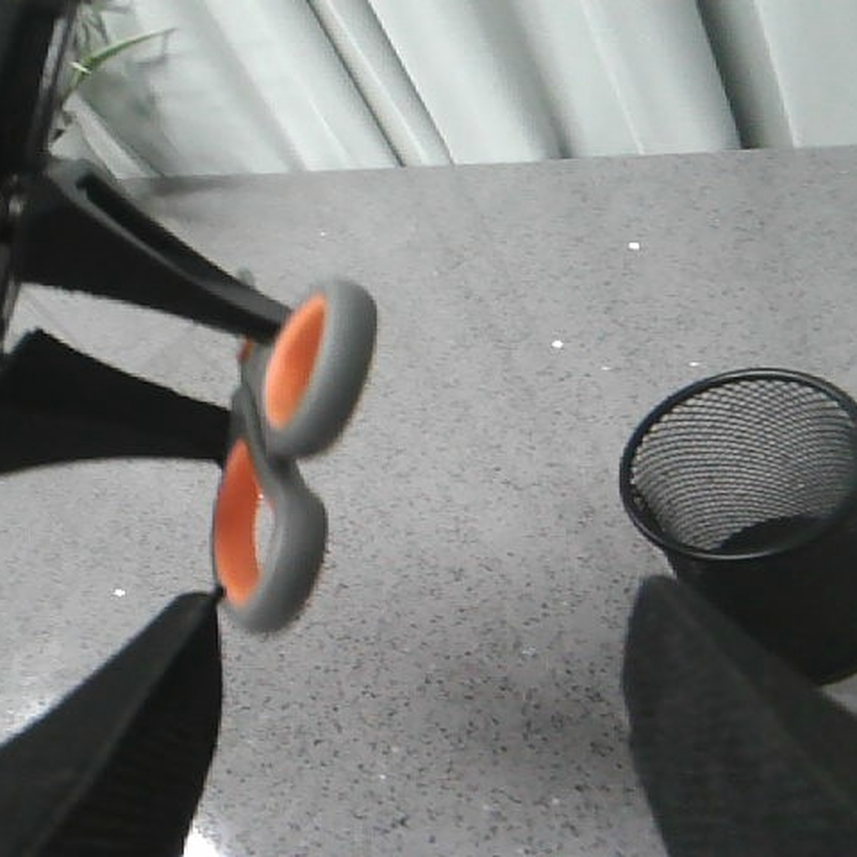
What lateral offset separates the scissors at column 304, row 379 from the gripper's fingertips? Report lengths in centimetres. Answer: left 2.6 cm
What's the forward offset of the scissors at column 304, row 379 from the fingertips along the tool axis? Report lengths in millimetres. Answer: around 76 mm
